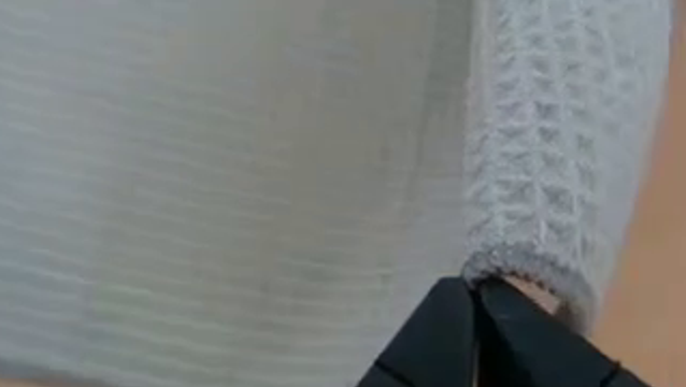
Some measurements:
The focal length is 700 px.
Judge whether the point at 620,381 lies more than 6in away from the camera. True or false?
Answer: false
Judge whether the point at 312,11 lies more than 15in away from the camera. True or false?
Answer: false
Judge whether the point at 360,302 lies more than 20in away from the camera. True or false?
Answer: false
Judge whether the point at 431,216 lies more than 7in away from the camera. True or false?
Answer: true
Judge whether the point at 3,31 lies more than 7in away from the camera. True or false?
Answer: true
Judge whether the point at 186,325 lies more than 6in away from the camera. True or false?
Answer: true
